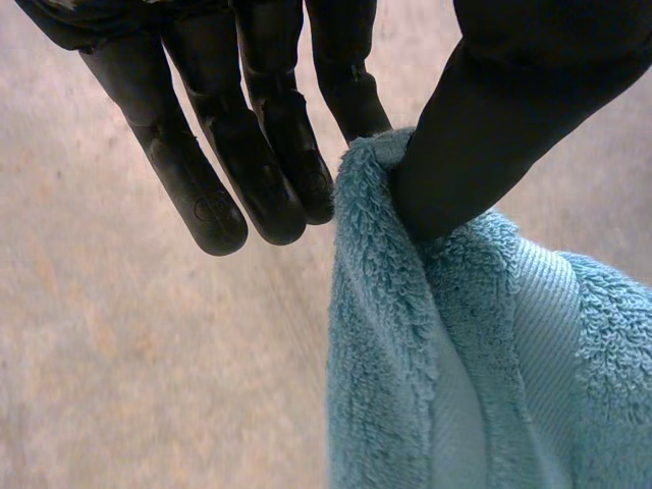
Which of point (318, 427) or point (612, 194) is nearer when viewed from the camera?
point (318, 427)

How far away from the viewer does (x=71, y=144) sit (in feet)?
2.33

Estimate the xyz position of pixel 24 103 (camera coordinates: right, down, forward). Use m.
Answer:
(-0.535, -0.256, 0.702)

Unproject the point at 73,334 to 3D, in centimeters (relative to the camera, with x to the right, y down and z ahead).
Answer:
(-41.6, 14.3, 65.2)

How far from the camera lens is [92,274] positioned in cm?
67.7

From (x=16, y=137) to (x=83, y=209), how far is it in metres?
0.17

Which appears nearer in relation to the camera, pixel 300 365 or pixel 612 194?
pixel 300 365

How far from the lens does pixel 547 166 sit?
3.208 ft

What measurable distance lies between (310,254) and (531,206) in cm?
55.0

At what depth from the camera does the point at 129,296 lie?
0.68m

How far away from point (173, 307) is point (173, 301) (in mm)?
11

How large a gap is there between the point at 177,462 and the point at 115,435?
10.8cm

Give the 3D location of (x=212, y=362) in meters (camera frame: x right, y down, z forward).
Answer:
(-0.200, 0.199, 0.695)

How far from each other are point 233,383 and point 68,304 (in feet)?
1.00

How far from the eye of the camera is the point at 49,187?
2.250ft

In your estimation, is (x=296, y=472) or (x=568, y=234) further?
(x=568, y=234)

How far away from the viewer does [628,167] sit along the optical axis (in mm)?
1048

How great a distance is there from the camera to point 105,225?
69.7 cm

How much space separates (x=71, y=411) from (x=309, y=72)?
2.490ft

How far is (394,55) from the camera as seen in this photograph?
93.4cm

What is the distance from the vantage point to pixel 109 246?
69.2cm
